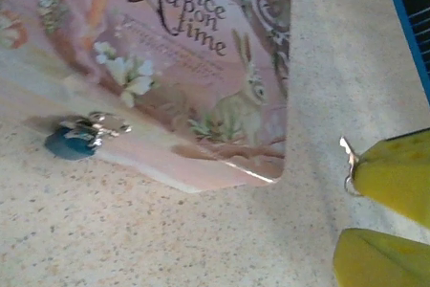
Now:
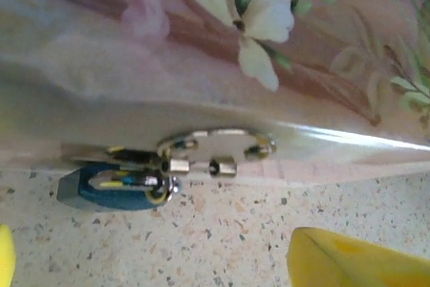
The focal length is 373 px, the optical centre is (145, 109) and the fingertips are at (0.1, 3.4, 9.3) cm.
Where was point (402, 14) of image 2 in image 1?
[208, 98]
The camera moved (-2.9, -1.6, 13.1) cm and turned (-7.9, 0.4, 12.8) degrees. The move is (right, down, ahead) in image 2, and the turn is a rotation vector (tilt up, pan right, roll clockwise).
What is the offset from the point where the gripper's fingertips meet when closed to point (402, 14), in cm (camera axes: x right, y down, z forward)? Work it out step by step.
Same point in image 1: (208, 98)
Lens distortion: small
With the camera's turn undone = (208, 98) rotated by (7.9, -0.4, -12.8) degrees = (196, 33)
Shift in x = 196 − 402 = -206 px
Pixels from centre = 196 − 145 = 51 px
Depth = (focal length × move right − pixels from centre × move ahead) / shift = (373 × (-2.9) − 51 × 13.1) / (-206) = (-1081.7 − 668.1) / (-206) = -1749.8 / (-206) = 8.5 cm
Right of the camera = (x − centre x) × depth / focal length = (402 − 145) × 8.5 / 373 = 5.9 cm
Down from the camera = (y − centre y) × depth / focal length = (14 − 109) × 8.5 / 373 = -2.2 cm
From the fingertips = (right, down, depth) − fingertips = (5.9, -2.2, 8.5) − (0.1, 3.4, 9.3) = (5.8, -5.6, -0.8) cm
Would closing now pinch that exact spot? no
